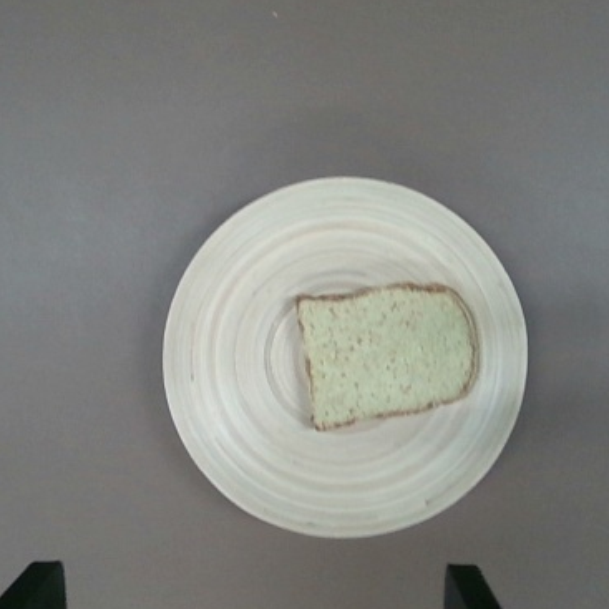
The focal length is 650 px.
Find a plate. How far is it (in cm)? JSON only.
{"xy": [329, 234], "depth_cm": 53.8}
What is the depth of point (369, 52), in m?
0.542
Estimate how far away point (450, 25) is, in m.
0.539
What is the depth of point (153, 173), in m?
0.556
